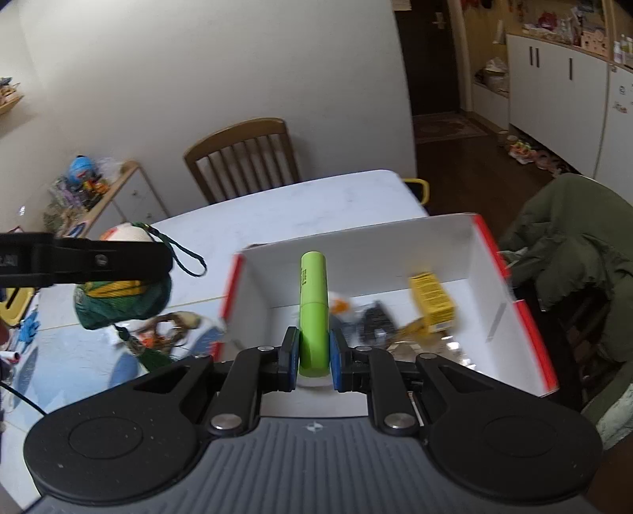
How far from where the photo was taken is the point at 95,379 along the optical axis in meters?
0.39

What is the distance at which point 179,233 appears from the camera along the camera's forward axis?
0.64m

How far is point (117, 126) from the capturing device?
41.80 inches

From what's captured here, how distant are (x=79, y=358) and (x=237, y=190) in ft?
3.29

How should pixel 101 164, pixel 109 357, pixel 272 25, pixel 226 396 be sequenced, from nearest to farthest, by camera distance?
pixel 226 396
pixel 109 357
pixel 272 25
pixel 101 164

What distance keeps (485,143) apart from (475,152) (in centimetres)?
21.8

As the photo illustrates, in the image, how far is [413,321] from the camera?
318mm

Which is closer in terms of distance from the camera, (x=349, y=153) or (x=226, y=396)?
(x=226, y=396)

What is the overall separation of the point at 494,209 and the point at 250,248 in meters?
1.66

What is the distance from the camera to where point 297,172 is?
1195 millimetres

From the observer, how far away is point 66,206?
95.6 cm

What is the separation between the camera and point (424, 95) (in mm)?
2435

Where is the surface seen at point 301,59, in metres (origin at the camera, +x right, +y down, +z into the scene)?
(-0.051, -0.828, 0.990)

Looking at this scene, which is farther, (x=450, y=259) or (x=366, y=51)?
(x=366, y=51)

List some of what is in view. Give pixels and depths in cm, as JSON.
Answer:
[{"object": "yellow carton", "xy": [431, 300], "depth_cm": 30.5}, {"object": "green highlighter", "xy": [313, 312], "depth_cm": 14.8}, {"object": "open cardboard box", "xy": [486, 253], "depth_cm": 26.9}, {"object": "bench", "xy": [297, 209], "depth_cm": 57.6}]

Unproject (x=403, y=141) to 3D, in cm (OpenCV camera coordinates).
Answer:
(42.3, -57.8, 126.8)

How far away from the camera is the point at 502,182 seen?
65.26 inches

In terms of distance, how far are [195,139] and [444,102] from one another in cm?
252.6
